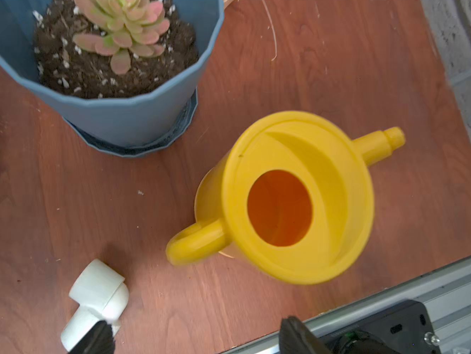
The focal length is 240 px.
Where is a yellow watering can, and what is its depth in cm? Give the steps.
Location: (336, 185)
Endpoints: (272, 276), (299, 111)
Apparent size = √((299 − 272)² + (276 − 111)²) = 167 px
Real size ≈ 9.0 cm
Distance = focal length × real size ÷ apparent size = 240 × 9.0 ÷ 167 = 12.9 cm
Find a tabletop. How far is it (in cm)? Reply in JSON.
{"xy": [317, 71], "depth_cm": 32.0}
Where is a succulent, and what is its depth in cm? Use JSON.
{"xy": [122, 19], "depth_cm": 16.5}
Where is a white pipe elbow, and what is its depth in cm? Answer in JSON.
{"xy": [99, 295], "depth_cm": 19.8}
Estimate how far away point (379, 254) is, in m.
0.28
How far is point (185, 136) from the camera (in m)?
0.27
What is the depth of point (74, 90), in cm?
17.3
